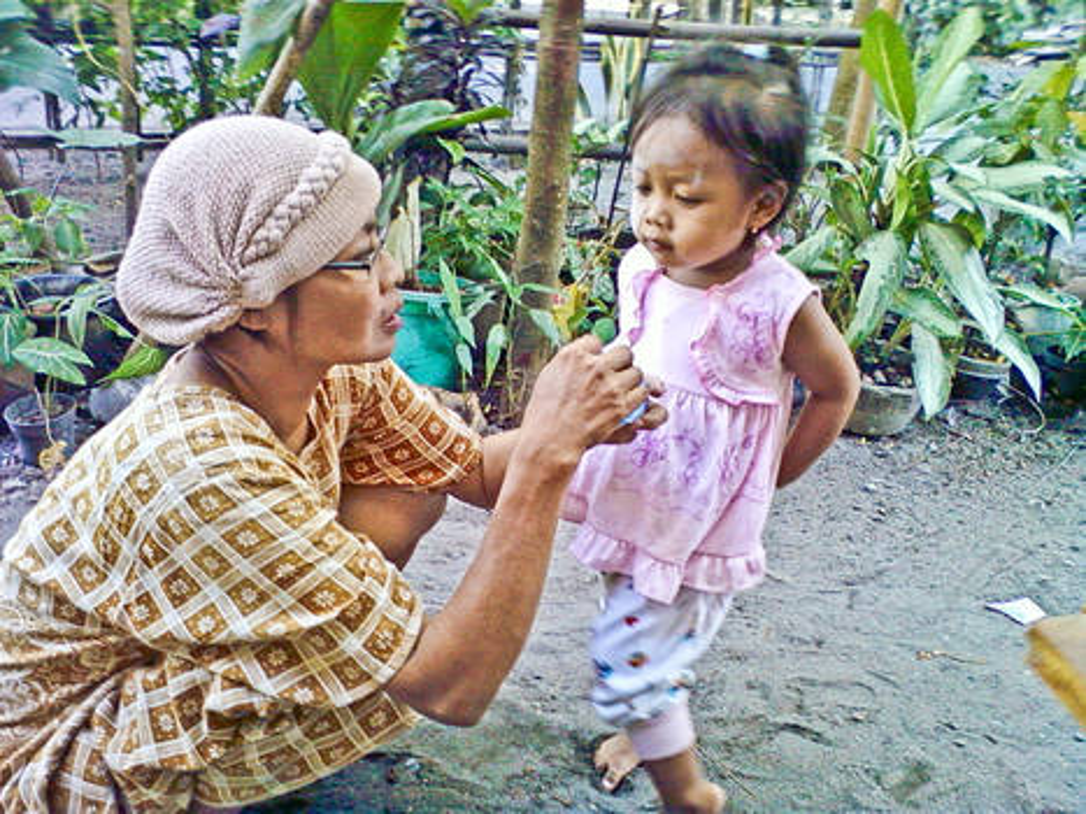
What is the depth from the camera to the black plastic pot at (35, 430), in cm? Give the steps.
Edge pixels: (2, 416), (75, 416)
Actual span across the view ≈ 25.5 cm
Apparent span = 75 - 2 = 73 px
Focal length ≈ 950 px
Distance from the camera = focal length · actual span / apparent span = 950 · 25.5 / 73 = 331.8 cm
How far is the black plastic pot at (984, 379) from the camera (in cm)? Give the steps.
Edge pixels: (952, 379), (1009, 379)
Actual span across the view ≈ 25.6 cm
Apparent span = 1009 - 952 = 57 px
Distance from the camera = focal length · actual span / apparent span = 950 · 25.6 / 57 = 426.7 cm
